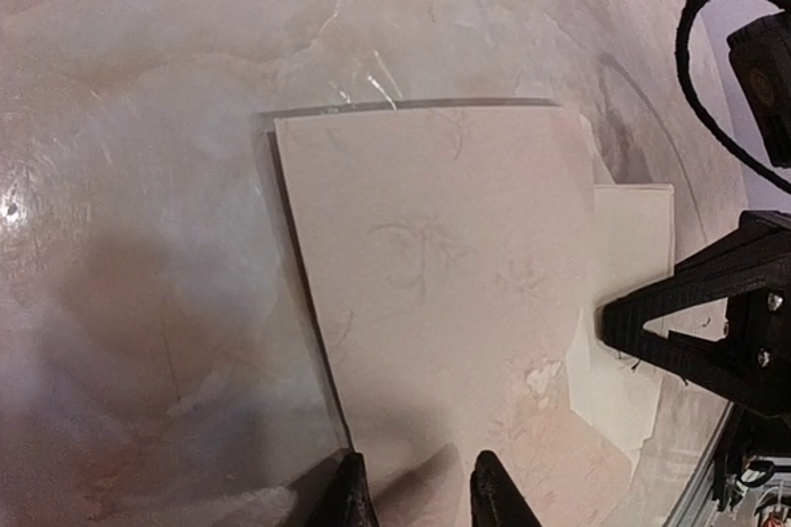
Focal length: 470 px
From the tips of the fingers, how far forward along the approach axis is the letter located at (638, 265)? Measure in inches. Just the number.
2.8
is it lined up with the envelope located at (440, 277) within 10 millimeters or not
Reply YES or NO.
NO.
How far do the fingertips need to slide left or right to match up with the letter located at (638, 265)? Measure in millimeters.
78 to the right
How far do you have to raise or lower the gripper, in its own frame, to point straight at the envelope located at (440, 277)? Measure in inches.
1.1 up
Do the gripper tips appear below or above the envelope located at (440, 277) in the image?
Below.
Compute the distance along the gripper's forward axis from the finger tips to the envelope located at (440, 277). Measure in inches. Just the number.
1.4
